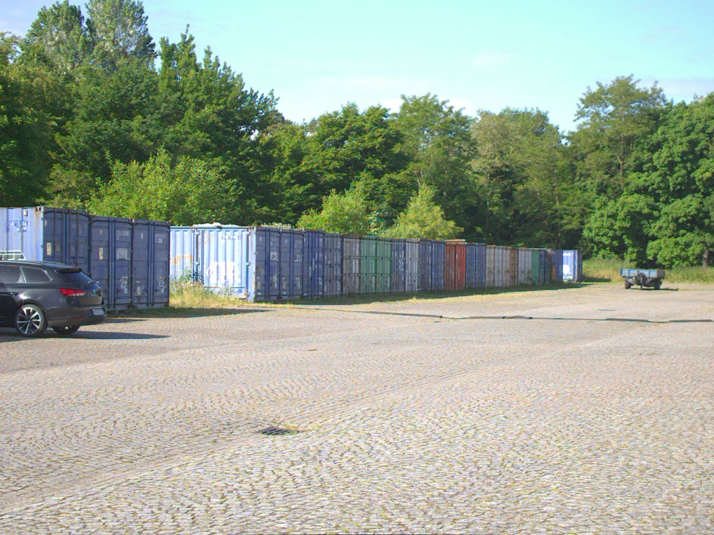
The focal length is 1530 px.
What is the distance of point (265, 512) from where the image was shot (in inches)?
376

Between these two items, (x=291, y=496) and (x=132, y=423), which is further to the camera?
(x=132, y=423)

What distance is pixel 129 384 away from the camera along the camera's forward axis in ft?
63.1

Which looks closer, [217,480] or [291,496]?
[291,496]

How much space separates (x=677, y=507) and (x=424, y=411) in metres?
7.21

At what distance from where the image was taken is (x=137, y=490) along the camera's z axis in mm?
10637

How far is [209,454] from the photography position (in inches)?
511

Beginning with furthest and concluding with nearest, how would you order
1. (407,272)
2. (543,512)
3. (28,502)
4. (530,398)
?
(407,272) > (530,398) > (28,502) > (543,512)

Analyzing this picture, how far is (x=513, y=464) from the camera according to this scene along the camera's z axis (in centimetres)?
1181

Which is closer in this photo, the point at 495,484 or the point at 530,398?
the point at 495,484

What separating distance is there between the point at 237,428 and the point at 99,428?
4.53 feet

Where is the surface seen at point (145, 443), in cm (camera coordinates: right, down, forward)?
(-183, 151, 1321)

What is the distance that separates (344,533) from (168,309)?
1378 inches

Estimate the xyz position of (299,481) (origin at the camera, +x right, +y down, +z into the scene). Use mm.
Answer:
(-412, 1516, 10921)

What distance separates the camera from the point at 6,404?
54.1 ft

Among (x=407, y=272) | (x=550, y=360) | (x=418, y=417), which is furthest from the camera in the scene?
(x=407, y=272)

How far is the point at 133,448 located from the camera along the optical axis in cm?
1288

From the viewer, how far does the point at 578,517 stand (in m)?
9.13

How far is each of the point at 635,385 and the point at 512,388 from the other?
158 cm

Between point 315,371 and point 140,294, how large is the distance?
2050 cm

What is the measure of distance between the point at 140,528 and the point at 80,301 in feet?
66.7

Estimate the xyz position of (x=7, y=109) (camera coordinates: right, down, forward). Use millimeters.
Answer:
(-16918, -7591, 73925)

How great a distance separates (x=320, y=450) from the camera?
1314 cm
